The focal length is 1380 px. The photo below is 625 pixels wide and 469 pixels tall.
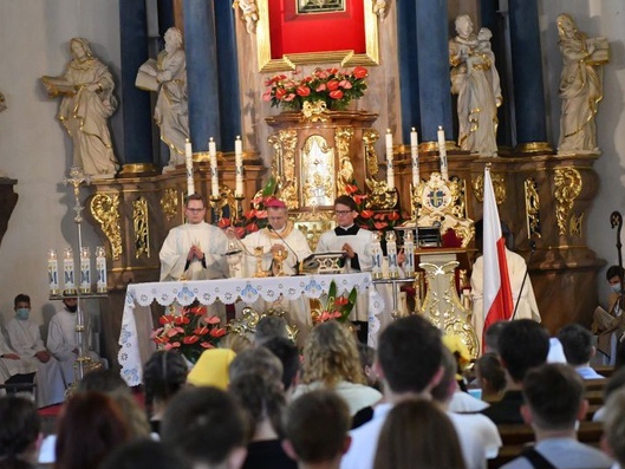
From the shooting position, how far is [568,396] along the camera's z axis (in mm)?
4964

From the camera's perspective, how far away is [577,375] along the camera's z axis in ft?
16.7

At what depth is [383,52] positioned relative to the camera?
1686 centimetres

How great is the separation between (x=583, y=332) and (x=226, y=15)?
10.2m

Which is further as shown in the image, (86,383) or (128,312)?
(128,312)

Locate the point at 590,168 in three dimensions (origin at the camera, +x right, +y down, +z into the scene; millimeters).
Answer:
(3463, -825, 17192)

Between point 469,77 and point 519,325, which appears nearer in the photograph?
point 519,325

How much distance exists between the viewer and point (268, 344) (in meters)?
7.14

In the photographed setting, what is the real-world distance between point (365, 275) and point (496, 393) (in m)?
5.28

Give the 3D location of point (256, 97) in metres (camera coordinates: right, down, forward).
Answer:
(-0.68, -1.68, 16.98)

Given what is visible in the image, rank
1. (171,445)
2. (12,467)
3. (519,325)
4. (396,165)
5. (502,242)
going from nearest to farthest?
(171,445), (12,467), (519,325), (502,242), (396,165)

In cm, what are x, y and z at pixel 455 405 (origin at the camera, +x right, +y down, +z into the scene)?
(69, 83, 664)

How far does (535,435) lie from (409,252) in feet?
23.7

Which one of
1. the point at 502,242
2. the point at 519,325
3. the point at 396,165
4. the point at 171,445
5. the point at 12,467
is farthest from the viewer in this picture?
the point at 396,165

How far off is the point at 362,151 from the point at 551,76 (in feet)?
9.95

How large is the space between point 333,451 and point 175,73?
13349mm

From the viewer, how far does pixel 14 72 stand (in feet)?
59.3

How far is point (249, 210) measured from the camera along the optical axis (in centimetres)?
1625

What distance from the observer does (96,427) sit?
446 centimetres

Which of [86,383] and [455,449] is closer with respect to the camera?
[455,449]

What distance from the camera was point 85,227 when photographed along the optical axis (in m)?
18.1

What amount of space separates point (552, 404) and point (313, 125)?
11.2 meters

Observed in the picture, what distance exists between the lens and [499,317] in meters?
12.0
